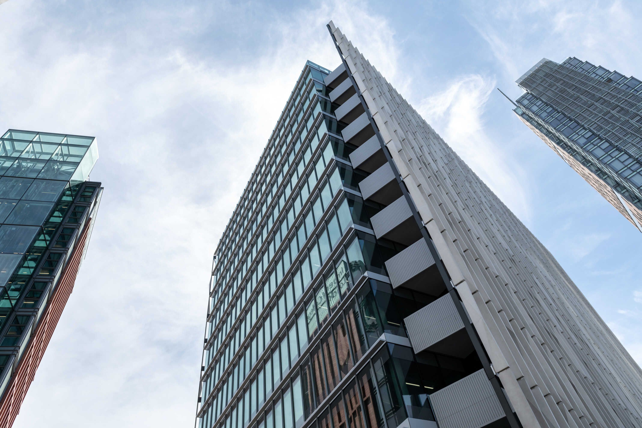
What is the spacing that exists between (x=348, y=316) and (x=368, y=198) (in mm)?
7144

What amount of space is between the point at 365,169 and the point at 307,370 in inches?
478

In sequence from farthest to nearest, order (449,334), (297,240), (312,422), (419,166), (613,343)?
(613,343)
(297,240)
(419,166)
(312,422)
(449,334)

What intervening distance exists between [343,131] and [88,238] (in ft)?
118

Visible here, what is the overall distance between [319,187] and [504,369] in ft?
54.3

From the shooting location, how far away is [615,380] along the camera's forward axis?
24.3 metres

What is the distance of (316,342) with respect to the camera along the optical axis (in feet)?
72.0

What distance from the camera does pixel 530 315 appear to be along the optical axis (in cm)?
1916

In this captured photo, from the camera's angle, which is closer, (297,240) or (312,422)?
(312,422)

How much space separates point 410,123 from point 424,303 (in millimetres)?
17133

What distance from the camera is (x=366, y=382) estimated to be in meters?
17.1

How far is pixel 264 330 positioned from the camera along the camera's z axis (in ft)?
97.4

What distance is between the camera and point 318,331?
21.9 meters

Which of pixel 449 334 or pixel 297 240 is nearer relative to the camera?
pixel 449 334

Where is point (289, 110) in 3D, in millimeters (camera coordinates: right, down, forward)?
(-3002, -9753, 41844)

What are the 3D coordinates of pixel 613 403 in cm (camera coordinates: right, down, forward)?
(1235, 800, 1869)

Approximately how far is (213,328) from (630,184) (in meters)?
75.3

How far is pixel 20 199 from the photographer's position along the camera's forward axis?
35.6 m

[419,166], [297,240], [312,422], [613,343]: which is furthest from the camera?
[613,343]

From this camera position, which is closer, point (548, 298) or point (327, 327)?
point (327, 327)

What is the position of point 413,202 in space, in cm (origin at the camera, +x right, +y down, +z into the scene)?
(438, -54, 2089)

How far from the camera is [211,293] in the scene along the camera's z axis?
2004 inches

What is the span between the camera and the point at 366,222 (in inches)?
891
